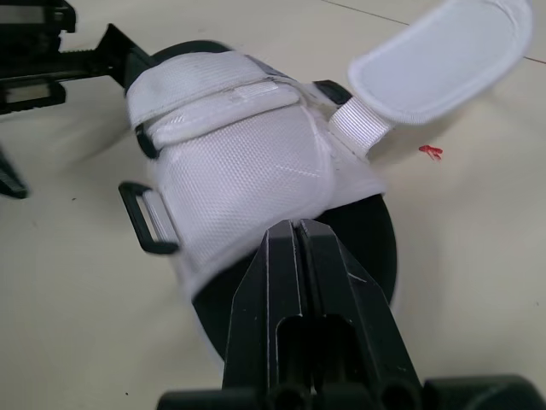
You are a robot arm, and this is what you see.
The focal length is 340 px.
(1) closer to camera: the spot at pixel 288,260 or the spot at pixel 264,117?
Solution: The spot at pixel 288,260
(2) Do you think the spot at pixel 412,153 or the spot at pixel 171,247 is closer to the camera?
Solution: The spot at pixel 171,247
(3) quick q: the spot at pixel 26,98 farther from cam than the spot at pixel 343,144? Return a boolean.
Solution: True
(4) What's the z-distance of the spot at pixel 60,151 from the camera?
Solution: Roughly 9.2 in
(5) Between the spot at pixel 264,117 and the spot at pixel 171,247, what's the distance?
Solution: Roughly 2.4 in
